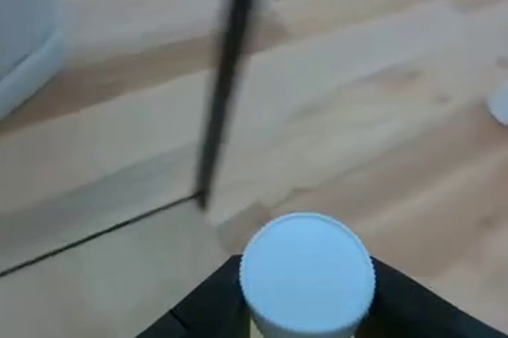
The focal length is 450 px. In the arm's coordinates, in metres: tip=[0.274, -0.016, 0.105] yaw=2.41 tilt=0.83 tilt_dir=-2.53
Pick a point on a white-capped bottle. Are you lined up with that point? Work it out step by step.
White-capped bottle: at (306, 281)
Spot straight below the gripper: (298, 276)
Gap right in the picture ≈ -0.006 m
Gap up in the picture ≈ -0.008 m
Picture right, in the arm's axes = (cos(yaw), sin(yaw)) = (cos(2.41), sin(2.41)) = (-0.744, 0.668)
Picture up, in the arm's axes = (-sin(yaw), cos(yaw)) = (-0.668, -0.744)
Move = gap right × picture right + gap up × picture up = -0.006 × (-0.744, 0.668) + (-0.008) × (-0.668, -0.744) = (0.010, 0.002) m
New position = tip + move = (0.274, -0.016) + (0.010, 0.002) = (0.284, -0.014) m
Length of the move = √(0.010² + 0.002²) = 0.010 m
Lined up (within 0.02 m)? 0.010 < 0.02, so yes
